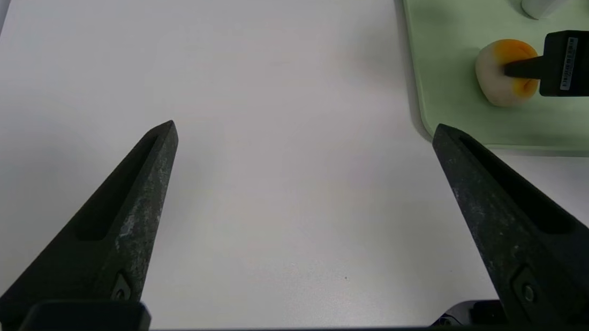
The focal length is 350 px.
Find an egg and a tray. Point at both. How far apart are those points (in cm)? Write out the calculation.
Egg: pixel (496, 84), depth ~ 35.4 cm
Tray: pixel (453, 14), depth ~ 41.6 cm
Difference across the image ~ 9.7 cm
Depth difference = 41.6 - 35.4 = 6.2 cm
Distance = sqrt(difference across the image**2 + depth difference**2) = sqrt(9.7**2 + 6.2**2) = 11.5 cm
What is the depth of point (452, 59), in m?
0.393
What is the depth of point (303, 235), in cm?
31.0
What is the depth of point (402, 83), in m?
0.376
